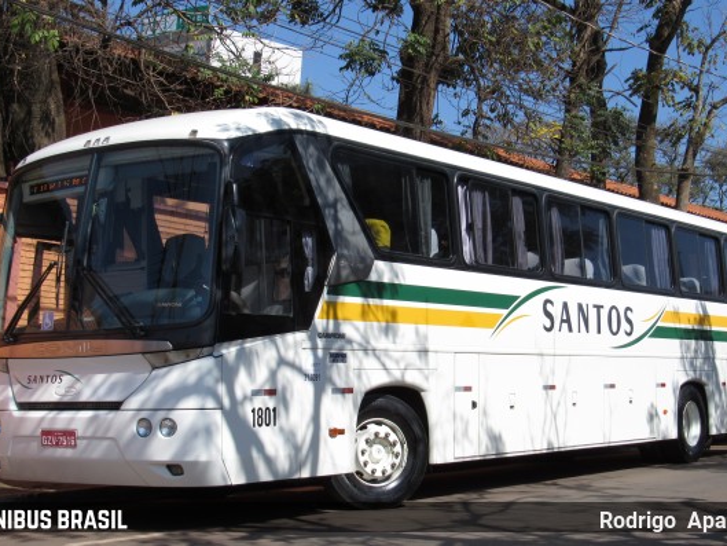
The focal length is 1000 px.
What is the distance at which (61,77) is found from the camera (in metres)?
15.8

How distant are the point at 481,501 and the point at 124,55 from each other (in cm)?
861

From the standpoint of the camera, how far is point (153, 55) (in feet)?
49.1

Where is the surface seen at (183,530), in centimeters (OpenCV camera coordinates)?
(-159, 227, 880)

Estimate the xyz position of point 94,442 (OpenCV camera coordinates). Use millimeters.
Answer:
(-2219, 1393, 8192)

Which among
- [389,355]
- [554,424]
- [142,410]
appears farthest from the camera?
[554,424]

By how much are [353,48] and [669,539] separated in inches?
423

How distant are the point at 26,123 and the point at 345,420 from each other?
7.45m

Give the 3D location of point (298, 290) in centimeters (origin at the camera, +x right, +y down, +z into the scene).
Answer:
(-57, 16, 885)

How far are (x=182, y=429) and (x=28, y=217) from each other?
2.89m

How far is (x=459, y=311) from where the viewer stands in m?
10.6

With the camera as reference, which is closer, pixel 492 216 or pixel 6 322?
pixel 6 322

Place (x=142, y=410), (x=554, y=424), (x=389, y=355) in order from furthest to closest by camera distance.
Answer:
(x=554, y=424)
(x=389, y=355)
(x=142, y=410)

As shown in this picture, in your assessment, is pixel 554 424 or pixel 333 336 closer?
pixel 333 336

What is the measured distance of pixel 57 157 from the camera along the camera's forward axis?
30.7 feet

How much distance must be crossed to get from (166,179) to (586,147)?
13.2m

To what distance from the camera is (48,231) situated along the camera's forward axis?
9041 millimetres

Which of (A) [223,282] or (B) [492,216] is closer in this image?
(A) [223,282]

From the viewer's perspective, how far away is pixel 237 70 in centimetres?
1491

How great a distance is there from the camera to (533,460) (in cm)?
1601

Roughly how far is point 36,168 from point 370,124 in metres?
10.6

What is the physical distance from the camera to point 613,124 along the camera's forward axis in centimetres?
2223

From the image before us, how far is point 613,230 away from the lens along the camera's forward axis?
529 inches
